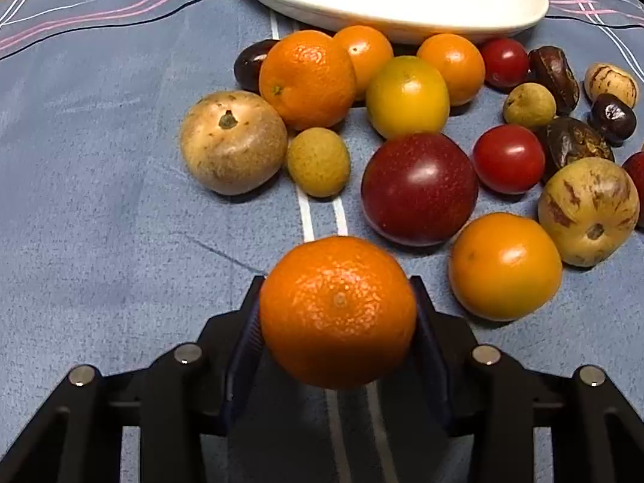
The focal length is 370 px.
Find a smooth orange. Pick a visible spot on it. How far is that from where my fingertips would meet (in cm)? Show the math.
Where the fingertips would meet: pixel (334, 286), depth ≈ 13.1 cm
Smooth orange: pixel (336, 303), depth ≈ 8.8 cm
Ahead = object depth - fingertip depth = 8.8 - 13.1 = -4.3 cm
Right of the fingertips ≈ 0.1 cm
Down from the fingertips ≈ -0.7 cm
Total distance = √(ahead² + right² + down²) = √((-4.3)² + 0.1² + (-0.7)²) = 4.4 cm
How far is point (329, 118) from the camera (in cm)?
15.3
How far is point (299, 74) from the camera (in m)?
0.144
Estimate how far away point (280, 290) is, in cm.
9.2
